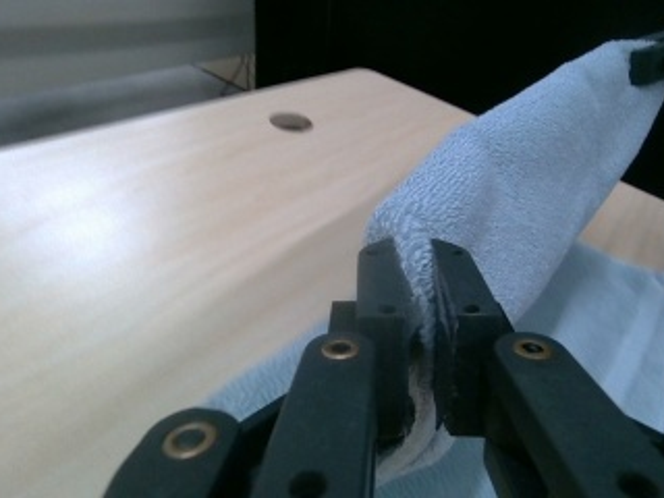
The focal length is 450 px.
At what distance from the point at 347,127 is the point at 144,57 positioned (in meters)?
1.352

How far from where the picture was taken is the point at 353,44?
1379 mm

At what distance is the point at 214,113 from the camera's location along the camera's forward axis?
50.9 centimetres

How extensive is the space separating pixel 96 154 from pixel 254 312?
0.756ft

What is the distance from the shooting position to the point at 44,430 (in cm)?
22.5

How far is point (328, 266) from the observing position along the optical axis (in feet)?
1.127

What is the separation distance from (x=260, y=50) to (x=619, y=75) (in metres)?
1.390

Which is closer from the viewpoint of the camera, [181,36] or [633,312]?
[633,312]

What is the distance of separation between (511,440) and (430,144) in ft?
1.657

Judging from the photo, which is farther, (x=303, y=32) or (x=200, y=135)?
(x=303, y=32)

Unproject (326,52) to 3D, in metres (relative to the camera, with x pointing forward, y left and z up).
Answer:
(1.442, 0.014, 0.627)

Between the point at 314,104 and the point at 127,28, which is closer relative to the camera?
the point at 314,104

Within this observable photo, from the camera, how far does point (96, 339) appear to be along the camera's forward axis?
0.267 metres

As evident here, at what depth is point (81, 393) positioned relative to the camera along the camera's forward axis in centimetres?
24.1

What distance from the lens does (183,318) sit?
287 mm

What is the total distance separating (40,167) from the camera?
15.20 inches

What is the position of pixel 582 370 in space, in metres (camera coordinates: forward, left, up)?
(0.063, -0.037, -0.018)
